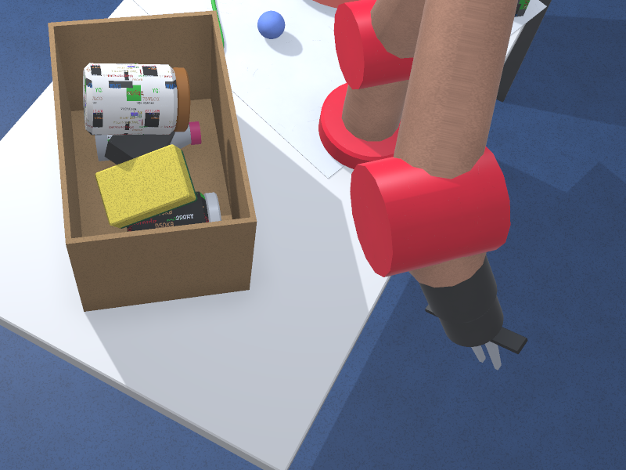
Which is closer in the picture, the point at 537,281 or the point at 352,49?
the point at 352,49

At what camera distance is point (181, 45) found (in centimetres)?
114.7

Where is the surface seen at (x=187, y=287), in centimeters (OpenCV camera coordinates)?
(-14.9, 6.2, 108.2)

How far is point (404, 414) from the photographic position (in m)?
1.730

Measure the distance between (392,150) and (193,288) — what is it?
12.82 inches

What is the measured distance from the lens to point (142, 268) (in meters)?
1.018

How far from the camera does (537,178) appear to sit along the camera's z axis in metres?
2.031

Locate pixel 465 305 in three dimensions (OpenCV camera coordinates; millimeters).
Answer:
(147, 68, 877)

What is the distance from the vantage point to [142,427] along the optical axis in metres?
1.664

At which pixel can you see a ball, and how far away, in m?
[271,24], 1.287 m

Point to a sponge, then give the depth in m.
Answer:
[145, 186], 1.026 m

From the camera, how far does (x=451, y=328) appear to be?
92.2cm

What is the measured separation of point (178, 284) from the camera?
1.072 m

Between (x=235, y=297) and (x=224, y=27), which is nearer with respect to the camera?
(x=235, y=297)

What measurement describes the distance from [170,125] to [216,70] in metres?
0.123

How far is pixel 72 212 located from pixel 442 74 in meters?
0.459

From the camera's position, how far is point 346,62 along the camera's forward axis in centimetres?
109.8

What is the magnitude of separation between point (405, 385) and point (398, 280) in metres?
0.227
